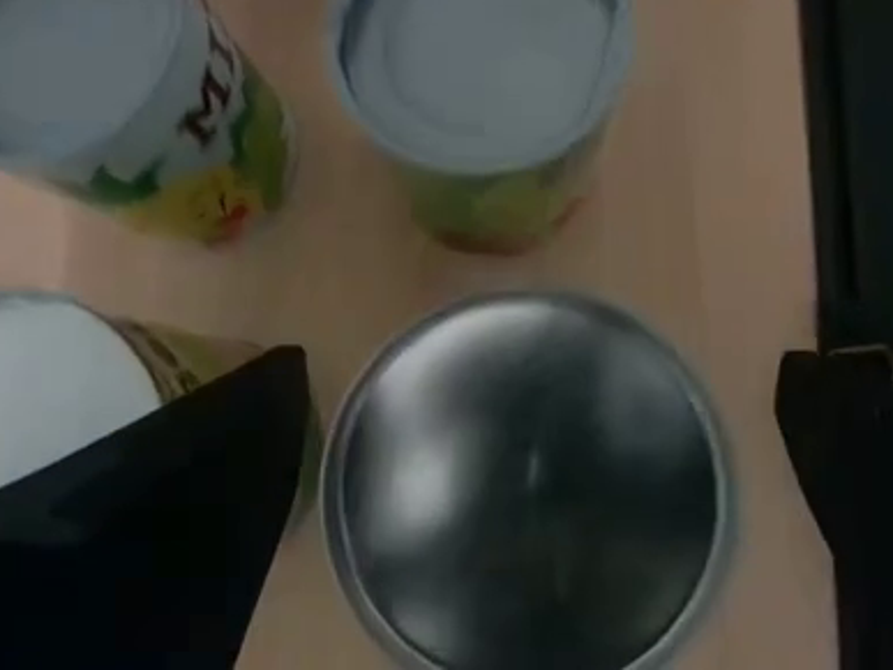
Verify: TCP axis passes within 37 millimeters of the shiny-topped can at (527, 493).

yes

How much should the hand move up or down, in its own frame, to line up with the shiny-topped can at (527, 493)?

down by 0.022 meters

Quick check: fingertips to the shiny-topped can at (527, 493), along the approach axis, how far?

0.006 meters

